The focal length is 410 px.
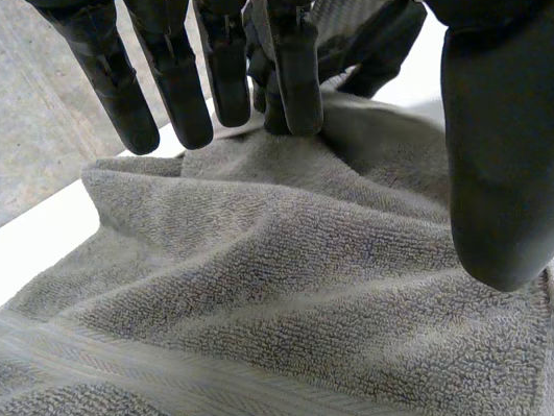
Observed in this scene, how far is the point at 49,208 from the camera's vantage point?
628 millimetres

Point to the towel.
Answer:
[277,315]

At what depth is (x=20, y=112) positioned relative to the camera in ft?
2.04

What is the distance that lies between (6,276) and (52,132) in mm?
255

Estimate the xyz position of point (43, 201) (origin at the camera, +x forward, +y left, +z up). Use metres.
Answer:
(0.653, 0.363, 0.010)

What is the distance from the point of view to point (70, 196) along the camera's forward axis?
0.64 meters

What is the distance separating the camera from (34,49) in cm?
62.5

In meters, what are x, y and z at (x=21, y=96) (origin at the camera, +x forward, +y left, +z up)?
(0.621, 0.376, 0.165)

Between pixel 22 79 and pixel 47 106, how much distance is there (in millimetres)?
47

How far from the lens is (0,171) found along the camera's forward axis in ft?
2.02

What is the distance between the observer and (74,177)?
681 mm

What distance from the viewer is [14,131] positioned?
620 millimetres

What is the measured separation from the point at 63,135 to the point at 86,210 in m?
0.16

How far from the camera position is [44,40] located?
63.2cm
